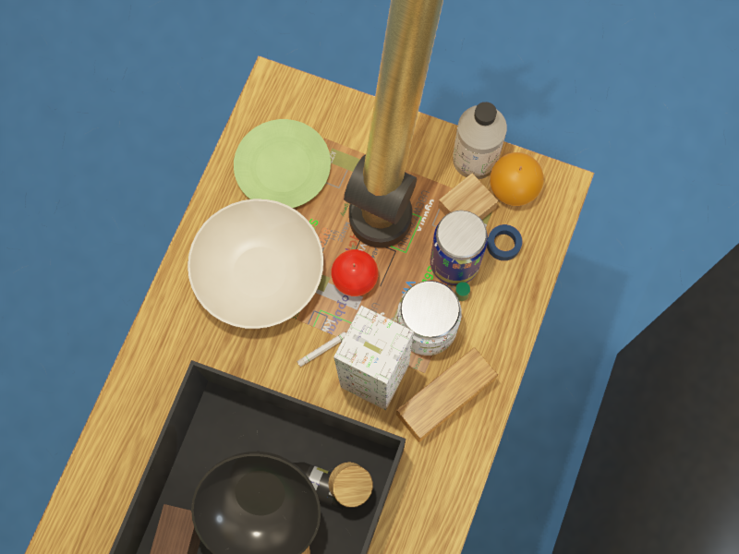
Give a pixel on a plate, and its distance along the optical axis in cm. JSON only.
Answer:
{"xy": [282, 162], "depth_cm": 150.1}

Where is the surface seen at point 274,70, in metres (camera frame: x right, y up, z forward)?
(-0.149, 0.324, 1.551)

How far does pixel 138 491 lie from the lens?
125.2 centimetres

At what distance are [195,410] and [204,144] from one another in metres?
1.264

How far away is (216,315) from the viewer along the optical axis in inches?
54.49

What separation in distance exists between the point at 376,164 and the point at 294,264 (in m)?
0.250

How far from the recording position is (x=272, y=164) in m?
1.500

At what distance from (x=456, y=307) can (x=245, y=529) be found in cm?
40.6

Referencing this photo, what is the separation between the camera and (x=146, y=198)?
2.490m

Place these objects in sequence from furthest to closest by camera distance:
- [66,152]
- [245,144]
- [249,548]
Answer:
[66,152] > [245,144] > [249,548]

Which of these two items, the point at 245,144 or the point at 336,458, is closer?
the point at 336,458

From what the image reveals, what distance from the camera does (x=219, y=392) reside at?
1.405 meters

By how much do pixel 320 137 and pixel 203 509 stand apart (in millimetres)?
576

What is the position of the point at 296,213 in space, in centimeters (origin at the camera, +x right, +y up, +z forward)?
(-10.6, 9.2, 142.8)

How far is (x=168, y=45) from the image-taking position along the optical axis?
8.567 ft

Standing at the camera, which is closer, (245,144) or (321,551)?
(321,551)

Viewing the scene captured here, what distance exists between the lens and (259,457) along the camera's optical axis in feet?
4.167

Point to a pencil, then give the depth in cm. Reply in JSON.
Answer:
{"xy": [321, 349], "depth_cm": 141.3}

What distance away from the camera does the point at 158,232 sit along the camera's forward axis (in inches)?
96.99
